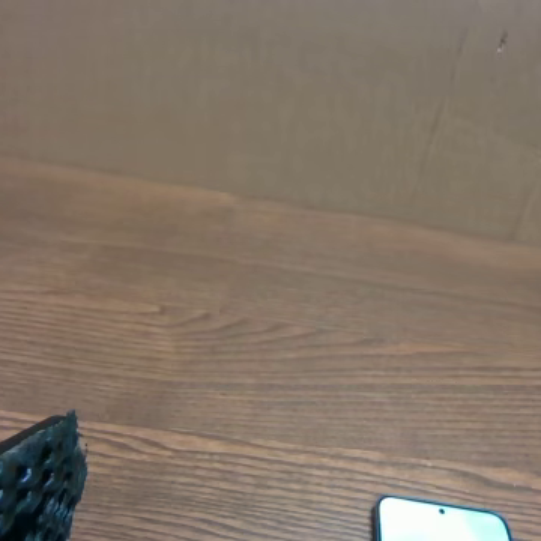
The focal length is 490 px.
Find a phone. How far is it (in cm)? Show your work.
Position in the image: (411, 519)
Edge pixels: (374, 518), (501, 518)
Span in pixels = 501 - 374 = 127 px
Physical span ~ 7.3 cm
Distance from the camera = focal length * physical span / span in pixels = 490 * 7.3 / 127 = 28.2 cm
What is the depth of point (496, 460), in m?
0.318
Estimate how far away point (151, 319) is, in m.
0.376
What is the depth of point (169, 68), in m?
0.544
